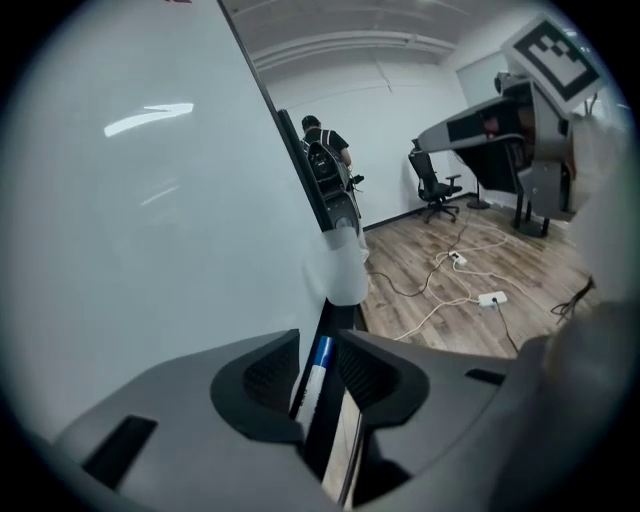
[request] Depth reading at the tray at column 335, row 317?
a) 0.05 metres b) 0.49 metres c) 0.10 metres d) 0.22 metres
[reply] d
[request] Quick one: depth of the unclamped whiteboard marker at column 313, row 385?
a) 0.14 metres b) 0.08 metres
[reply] a
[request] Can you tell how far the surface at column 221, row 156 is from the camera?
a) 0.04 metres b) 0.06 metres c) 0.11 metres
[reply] c
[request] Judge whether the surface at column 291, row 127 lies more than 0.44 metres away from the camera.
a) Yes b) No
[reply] b
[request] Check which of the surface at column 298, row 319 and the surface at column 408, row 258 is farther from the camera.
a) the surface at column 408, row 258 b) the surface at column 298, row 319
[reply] a
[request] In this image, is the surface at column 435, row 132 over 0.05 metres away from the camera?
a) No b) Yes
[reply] b
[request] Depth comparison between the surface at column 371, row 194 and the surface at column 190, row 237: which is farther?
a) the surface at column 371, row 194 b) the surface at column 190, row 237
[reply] a
